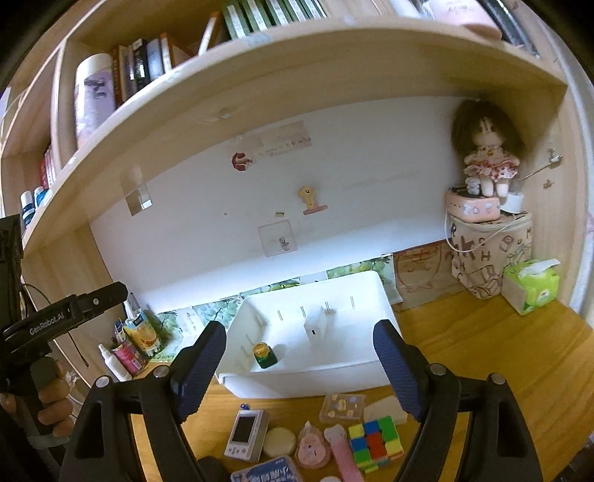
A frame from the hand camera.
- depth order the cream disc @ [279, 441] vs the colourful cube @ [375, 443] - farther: cream disc
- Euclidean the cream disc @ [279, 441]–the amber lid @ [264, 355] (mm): 185
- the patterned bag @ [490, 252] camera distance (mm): 330
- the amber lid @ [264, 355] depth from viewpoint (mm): 415
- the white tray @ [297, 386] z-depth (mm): 313
